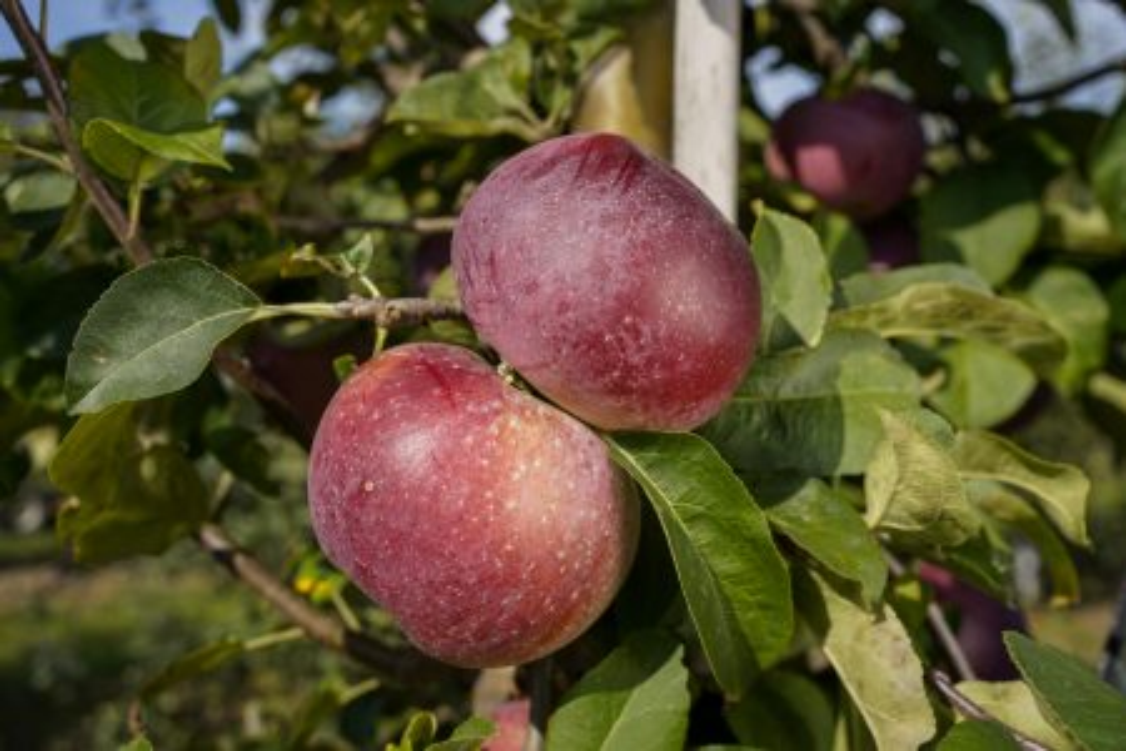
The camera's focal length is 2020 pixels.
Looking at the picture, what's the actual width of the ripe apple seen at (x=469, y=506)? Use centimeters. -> 8.1cm.
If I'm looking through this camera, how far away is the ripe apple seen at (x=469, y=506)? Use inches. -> 18.6in.
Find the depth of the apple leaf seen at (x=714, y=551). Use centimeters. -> 48.1cm.
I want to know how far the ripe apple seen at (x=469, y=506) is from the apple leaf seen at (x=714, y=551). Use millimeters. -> 60mm.
